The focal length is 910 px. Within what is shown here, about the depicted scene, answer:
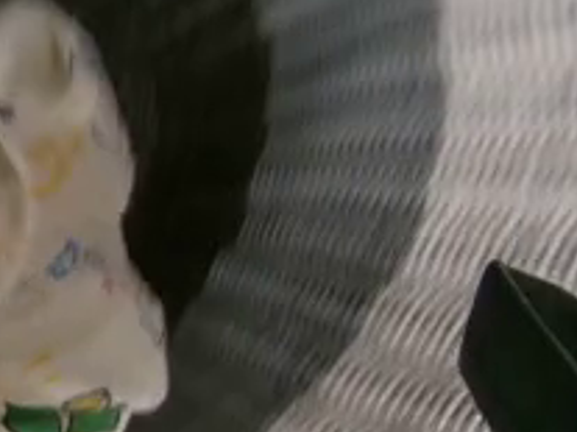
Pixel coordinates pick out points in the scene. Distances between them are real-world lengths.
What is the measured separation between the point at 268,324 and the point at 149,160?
0.19 m

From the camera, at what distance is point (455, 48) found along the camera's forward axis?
0.51m

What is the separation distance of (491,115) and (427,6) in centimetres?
7.3

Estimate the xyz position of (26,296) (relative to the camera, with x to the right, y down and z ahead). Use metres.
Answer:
(-0.061, 0.018, 0.201)

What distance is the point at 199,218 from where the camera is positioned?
2.104ft

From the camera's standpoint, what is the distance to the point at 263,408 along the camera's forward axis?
1.601ft

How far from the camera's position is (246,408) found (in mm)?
494

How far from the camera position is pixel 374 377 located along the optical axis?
0.46 m

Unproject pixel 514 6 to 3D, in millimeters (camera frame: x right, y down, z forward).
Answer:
(102, -98, 475)

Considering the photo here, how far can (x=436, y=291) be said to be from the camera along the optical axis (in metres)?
0.47

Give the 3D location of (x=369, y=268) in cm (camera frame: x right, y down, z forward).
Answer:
(4.1, 3.0, 51.5)

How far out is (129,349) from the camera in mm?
240

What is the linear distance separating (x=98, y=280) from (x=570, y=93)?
296 mm

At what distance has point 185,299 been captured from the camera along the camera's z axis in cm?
61.1

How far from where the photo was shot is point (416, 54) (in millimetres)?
526
